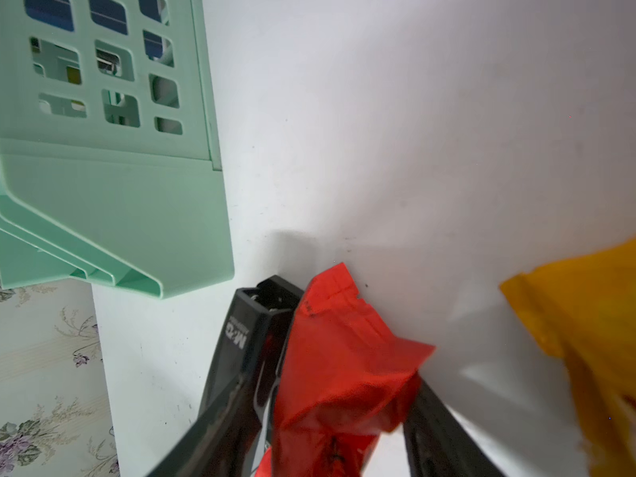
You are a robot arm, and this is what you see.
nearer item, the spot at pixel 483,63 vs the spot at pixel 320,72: spot at pixel 483,63
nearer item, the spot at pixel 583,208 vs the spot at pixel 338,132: spot at pixel 583,208
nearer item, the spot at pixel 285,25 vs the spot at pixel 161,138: spot at pixel 285,25
